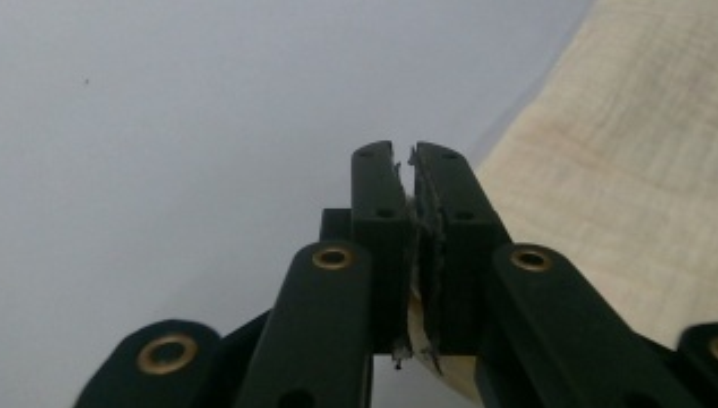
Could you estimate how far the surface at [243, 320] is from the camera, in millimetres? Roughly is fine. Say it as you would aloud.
One hundred sixty-one millimetres.
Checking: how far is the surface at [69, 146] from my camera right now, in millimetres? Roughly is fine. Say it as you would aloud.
Two hundred six millimetres.
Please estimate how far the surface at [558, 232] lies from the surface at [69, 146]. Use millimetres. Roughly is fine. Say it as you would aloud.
One hundred ninety-seven millimetres.
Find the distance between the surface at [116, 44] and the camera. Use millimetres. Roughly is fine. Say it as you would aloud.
Two hundred forty-two millimetres.
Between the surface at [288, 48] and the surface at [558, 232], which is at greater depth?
The surface at [288, 48].
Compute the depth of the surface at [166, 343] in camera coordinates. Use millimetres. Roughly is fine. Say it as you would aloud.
Sixty-three millimetres.
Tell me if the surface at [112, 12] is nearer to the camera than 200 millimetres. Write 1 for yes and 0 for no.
0
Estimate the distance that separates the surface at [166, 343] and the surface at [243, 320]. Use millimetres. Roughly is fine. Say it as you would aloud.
One hundred one millimetres.
